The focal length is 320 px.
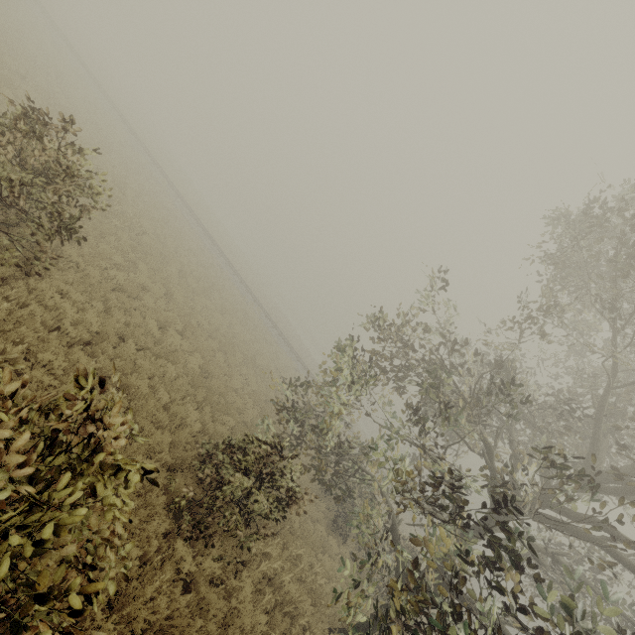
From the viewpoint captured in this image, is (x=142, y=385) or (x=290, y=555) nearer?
(x=142, y=385)

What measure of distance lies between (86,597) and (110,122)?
3237cm

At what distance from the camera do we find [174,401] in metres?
9.26

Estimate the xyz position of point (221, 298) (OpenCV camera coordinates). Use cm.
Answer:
(-685, -138, 2270)

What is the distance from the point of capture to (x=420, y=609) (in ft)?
15.3

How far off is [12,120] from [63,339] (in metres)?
4.31

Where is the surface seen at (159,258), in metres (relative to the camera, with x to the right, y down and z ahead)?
(-8.03, -3.00, 16.11)

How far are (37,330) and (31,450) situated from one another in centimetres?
489

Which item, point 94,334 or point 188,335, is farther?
point 188,335

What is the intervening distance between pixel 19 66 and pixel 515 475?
24.4m

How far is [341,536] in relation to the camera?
47.9 ft

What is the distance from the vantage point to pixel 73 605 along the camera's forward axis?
2.09m

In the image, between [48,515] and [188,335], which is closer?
[48,515]

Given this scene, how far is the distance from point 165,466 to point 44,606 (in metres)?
6.20

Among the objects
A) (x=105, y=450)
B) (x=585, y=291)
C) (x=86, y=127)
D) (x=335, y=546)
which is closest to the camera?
(x=105, y=450)

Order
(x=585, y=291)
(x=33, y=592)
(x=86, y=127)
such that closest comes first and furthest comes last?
(x=33, y=592) < (x=585, y=291) < (x=86, y=127)

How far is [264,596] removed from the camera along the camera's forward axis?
24.0ft

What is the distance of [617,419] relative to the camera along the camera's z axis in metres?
10.2

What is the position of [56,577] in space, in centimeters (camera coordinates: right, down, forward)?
(-176, 175, 214)

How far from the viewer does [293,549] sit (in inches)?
372

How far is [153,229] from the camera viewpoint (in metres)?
17.3

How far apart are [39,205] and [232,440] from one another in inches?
272
